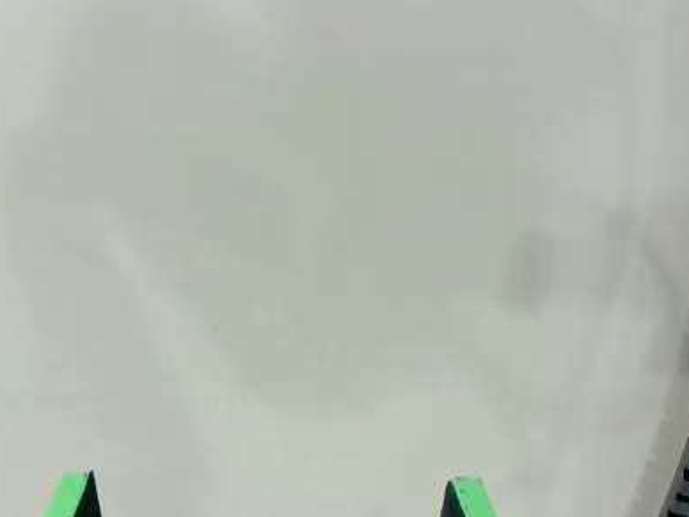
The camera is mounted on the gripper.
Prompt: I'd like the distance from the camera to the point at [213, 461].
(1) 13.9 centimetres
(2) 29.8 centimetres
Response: 2

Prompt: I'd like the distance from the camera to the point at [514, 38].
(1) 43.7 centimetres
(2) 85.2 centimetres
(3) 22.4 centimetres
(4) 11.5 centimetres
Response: 3

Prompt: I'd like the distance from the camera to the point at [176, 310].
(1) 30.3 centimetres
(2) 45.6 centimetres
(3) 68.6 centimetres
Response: 1

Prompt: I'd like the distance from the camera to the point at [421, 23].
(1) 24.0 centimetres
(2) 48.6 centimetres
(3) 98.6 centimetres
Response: 1

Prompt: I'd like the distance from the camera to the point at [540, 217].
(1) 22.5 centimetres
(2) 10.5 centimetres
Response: 1

